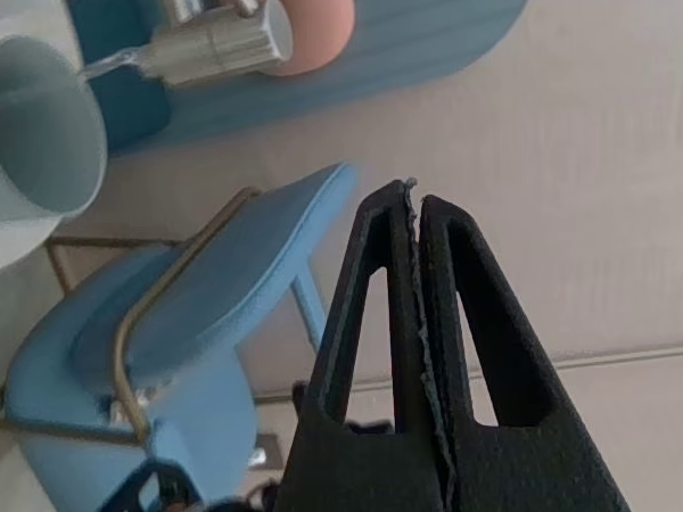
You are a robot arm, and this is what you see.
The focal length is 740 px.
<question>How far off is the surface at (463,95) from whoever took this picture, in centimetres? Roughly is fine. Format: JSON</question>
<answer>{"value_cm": 135}</answer>
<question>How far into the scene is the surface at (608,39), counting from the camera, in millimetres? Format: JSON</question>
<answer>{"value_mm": 1179}</answer>
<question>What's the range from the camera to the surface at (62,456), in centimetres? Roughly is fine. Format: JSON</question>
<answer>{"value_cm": 102}</answer>
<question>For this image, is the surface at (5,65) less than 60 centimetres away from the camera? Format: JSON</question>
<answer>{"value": true}</answer>
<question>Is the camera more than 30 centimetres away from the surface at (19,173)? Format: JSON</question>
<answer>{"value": true}</answer>
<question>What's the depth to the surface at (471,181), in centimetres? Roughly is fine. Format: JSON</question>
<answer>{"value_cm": 147}</answer>
